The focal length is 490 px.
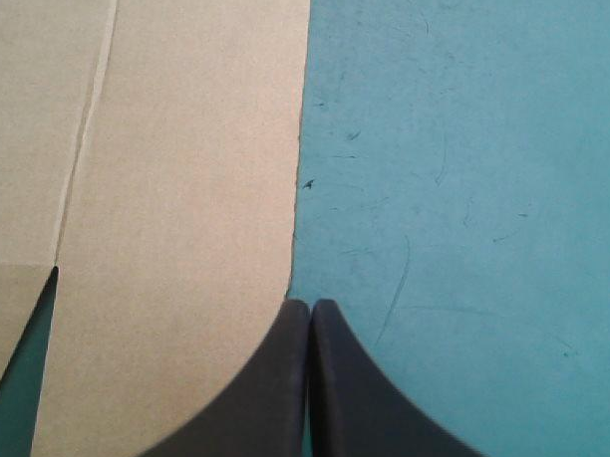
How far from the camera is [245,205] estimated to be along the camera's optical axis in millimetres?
226

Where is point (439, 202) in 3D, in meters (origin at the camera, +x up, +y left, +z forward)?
(0.012, -0.062, 0.229)

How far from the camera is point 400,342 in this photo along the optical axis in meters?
0.214

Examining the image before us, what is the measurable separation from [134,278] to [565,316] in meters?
0.185

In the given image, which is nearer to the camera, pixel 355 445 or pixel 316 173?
pixel 355 445

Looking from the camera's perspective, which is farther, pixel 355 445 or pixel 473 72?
pixel 473 72

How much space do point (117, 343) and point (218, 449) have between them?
0.473ft

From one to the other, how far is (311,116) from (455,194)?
0.077m

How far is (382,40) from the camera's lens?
0.809 feet

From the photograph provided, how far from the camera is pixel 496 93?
24.5 cm

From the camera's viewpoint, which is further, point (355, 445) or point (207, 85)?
point (207, 85)

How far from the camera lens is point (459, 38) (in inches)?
9.85

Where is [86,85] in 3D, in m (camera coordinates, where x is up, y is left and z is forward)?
(0.069, 0.105, 0.235)

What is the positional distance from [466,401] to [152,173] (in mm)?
168

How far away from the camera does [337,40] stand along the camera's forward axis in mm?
245

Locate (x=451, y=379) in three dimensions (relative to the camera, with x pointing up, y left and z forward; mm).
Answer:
(-64, -61, 212)

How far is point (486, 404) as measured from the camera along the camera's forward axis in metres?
0.210

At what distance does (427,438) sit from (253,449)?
0.076 feet

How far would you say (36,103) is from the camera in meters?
0.230

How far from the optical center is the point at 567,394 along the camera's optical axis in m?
0.212

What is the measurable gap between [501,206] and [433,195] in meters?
0.032
